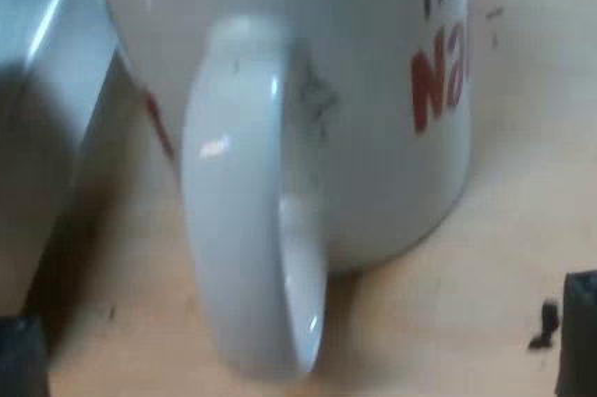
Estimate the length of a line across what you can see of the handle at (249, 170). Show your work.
Real span: about 6.9 cm
Endpoints: (238, 17), (265, 379)
Span in the image = sqrt((265 - 238)^2 + (379 - 17)^2) = 363 px
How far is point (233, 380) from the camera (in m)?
0.201
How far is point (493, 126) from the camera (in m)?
0.241
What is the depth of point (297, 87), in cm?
16.1
